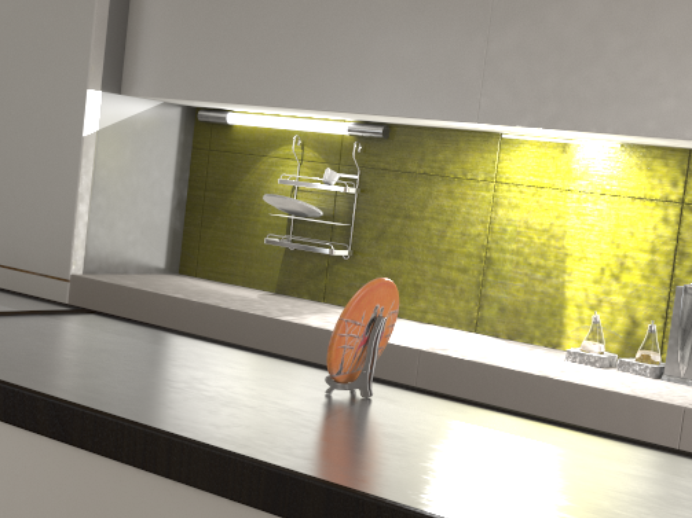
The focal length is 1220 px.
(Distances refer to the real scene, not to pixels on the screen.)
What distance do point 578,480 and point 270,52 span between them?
6.68ft

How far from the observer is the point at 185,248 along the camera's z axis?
3.96m

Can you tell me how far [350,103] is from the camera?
3.17 m

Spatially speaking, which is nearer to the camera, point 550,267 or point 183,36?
point 550,267

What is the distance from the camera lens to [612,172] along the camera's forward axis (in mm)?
3101

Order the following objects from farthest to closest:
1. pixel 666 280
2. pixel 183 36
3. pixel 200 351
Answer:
1. pixel 183 36
2. pixel 666 280
3. pixel 200 351

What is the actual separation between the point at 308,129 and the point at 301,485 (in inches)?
92.5

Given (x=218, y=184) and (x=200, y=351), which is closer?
(x=200, y=351)

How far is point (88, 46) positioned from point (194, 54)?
12.9 inches

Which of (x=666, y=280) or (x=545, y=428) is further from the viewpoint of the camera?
(x=666, y=280)

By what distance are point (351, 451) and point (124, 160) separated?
2338 mm

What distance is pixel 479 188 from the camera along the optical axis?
333cm

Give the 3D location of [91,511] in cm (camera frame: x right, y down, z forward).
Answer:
(-33, 33, 158)

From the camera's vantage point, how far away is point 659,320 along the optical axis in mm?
3025

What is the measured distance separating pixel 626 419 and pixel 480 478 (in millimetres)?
1180

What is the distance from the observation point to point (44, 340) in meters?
2.11

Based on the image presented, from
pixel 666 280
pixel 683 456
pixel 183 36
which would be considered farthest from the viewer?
pixel 183 36

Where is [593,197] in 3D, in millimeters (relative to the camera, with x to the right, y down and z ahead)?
(629, -157, 3130)

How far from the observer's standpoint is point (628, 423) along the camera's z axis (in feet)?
8.46

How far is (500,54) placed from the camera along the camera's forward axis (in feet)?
9.56

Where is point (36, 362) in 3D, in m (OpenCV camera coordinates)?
(-0.48, 0.16, 1.89)

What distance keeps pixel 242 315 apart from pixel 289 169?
26.2 inches

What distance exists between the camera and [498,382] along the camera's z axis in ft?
9.05
